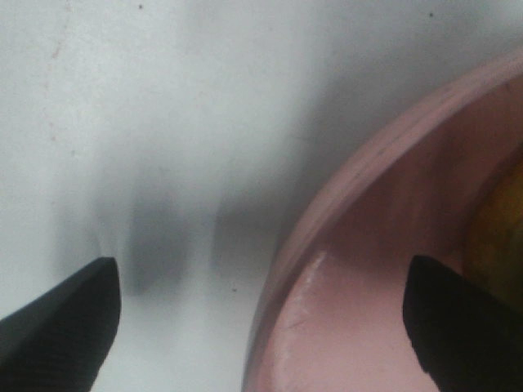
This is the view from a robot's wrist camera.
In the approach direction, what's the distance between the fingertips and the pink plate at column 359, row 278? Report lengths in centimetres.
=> 0.7
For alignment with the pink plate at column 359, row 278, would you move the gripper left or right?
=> right
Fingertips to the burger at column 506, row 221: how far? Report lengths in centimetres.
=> 7.0
